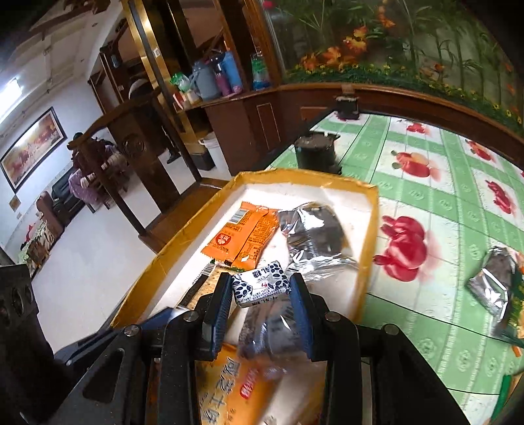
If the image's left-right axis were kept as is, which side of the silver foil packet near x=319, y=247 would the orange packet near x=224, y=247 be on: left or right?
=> left
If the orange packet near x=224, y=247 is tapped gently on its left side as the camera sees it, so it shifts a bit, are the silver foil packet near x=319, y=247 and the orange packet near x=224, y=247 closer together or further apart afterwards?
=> closer together
